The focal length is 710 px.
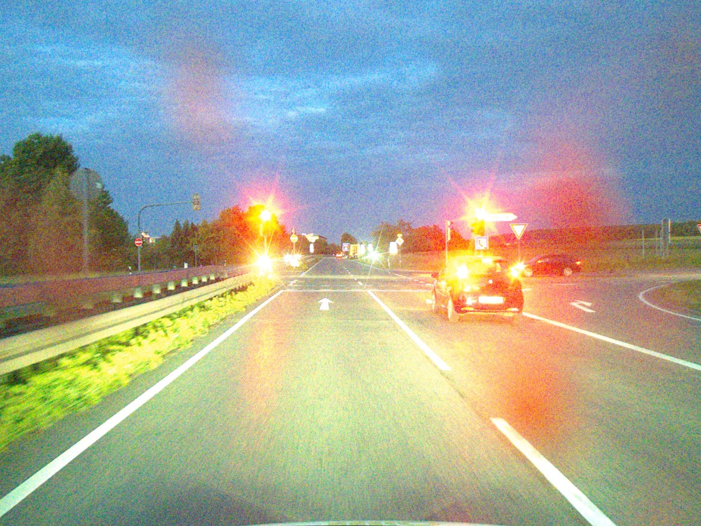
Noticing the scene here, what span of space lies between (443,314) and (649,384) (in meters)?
9.88

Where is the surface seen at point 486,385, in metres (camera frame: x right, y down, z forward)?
(1.59, 1.37, 8.28)

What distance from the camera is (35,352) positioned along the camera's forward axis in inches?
273

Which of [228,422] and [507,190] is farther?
[507,190]

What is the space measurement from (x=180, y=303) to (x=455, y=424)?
7543mm

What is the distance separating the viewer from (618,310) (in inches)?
769

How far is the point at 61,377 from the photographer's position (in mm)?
6897

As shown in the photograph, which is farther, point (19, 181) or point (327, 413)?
point (19, 181)

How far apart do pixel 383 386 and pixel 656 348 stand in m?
5.95

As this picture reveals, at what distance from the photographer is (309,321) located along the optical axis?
16.0 metres

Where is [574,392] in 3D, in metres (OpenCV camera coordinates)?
(2.49, 1.37, 7.91)

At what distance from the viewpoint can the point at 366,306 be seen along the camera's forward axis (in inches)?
812

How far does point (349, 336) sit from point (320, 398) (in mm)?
5757

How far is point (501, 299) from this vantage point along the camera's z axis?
608 inches

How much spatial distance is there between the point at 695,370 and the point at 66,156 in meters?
60.5

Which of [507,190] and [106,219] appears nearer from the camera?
[507,190]

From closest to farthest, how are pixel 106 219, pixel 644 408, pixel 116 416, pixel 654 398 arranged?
pixel 116 416
pixel 644 408
pixel 654 398
pixel 106 219

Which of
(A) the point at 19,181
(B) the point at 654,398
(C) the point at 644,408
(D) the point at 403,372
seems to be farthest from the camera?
(A) the point at 19,181

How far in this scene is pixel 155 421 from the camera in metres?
6.49

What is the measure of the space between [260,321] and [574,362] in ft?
25.9

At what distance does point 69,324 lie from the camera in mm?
8465

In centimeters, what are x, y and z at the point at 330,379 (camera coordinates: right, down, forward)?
(-24, 136, 865)

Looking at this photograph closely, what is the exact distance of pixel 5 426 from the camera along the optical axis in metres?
5.33
